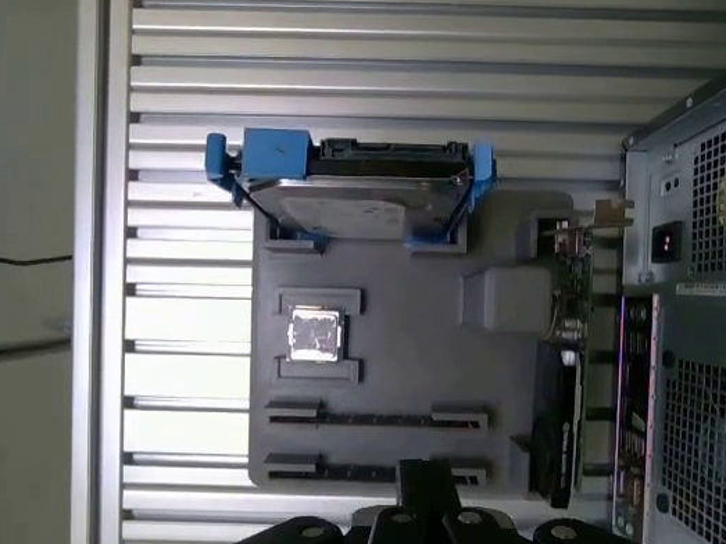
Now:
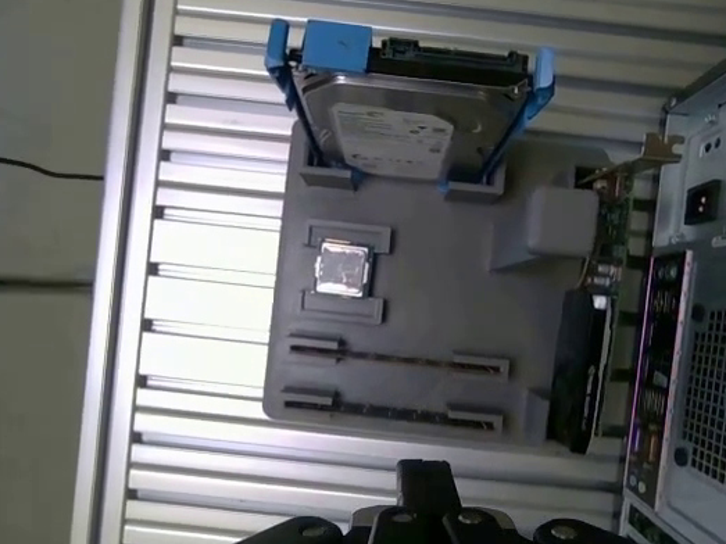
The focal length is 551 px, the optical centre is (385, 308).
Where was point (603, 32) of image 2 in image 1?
[557, 74]
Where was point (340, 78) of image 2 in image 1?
[283, 181]
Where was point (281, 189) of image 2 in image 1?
[249, 258]
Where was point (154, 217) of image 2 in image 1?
[126, 294]
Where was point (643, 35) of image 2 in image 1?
[597, 74]
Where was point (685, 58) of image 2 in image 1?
[640, 94]
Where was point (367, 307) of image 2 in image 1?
[343, 370]
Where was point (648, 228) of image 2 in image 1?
[618, 265]
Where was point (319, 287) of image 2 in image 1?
[294, 355]
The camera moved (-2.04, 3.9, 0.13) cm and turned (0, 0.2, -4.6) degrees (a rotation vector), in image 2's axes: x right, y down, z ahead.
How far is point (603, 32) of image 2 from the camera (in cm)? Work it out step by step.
Match in image 1: (557, 74)
Lens distortion: small
Without the rotation = (557, 74) rotated by (0, -0.2, 4.6) degrees = (573, 89)
Shift in y = 89 - 32 = 57 px
Pixels from centre = 89 - 308 = -219 px
Depth = (focal length * move down - pixels from centre * move ahead) / shift = (551 * 3.9 - (-219) * 0.13) / 57 = (2148.9 - (-28.47)) / 57 = 2177.37 / 57 = 38.2 cm
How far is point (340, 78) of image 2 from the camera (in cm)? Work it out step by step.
Match in image 1: (283, 181)
Lens distortion: small
Without the rotation = (283, 181) rotated by (0, -0.2, 4.6) degrees = (292, 173)
Shift in y = 173 - 78 = 95 px
Pixels from centre = 173 - 308 = -135 px
Depth = (focal length * move down - pixels from centre * move ahead) / shift = (551 * 3.9 - (-135) * 0.13) / 95 = (2148.9 - (-17.55)) / 95 = 2166.45 / 95 = 22.8 cm
